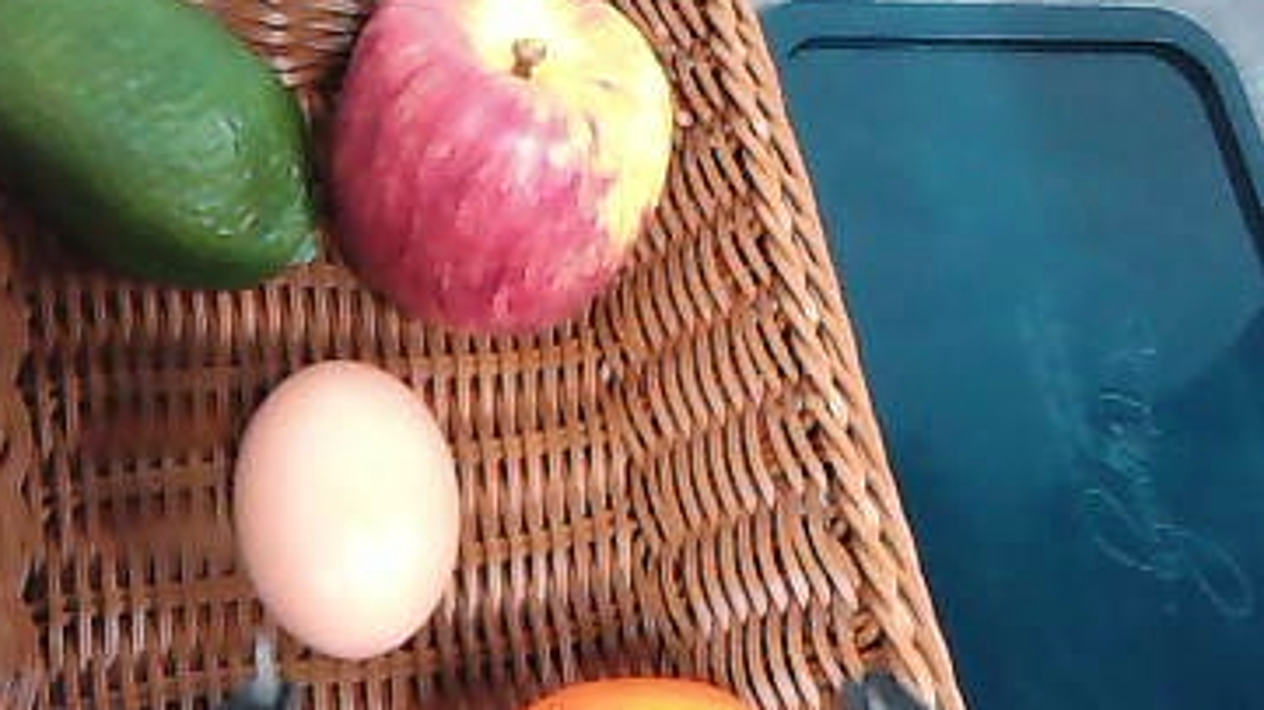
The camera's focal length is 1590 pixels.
<question>I'd like to know the width of the egg. Report lengths in centimeters.</question>
<answer>4.2 centimeters.</answer>
